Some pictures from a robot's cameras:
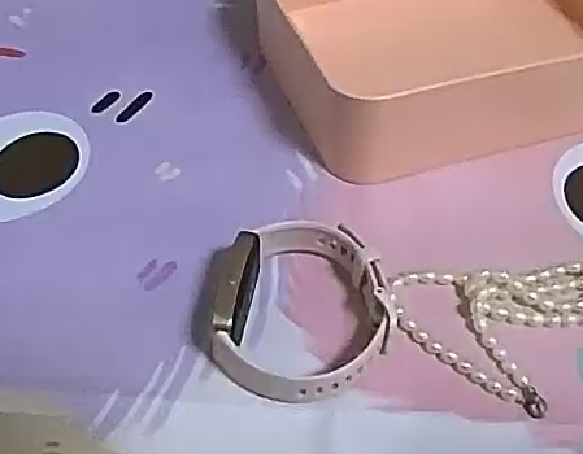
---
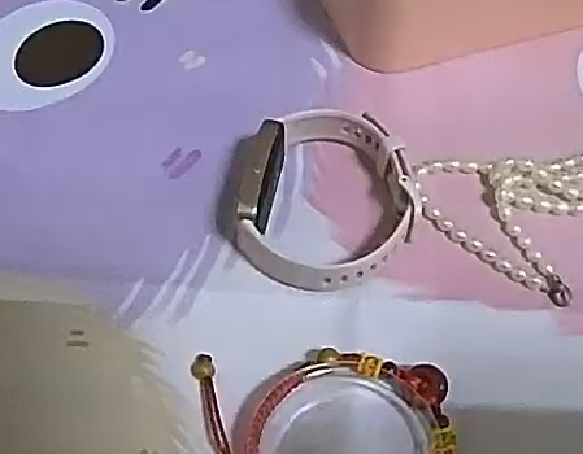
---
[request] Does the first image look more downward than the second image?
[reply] no
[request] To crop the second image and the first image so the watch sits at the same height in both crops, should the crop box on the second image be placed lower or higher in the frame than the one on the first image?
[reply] higher
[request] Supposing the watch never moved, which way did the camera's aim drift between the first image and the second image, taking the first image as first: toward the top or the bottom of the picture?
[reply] the bottom
